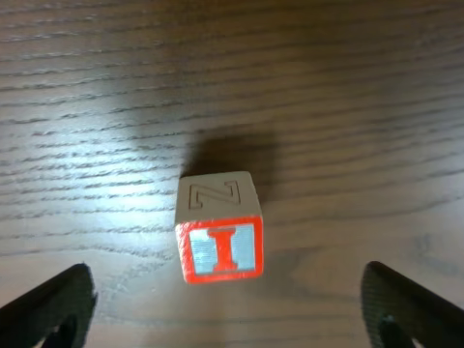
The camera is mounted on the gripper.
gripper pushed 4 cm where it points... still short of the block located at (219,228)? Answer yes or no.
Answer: no
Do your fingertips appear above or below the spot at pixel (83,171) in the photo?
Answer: below
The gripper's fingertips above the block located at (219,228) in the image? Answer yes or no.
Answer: no
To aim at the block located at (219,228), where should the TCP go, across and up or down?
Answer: left 0.1 cm; up 0.9 cm
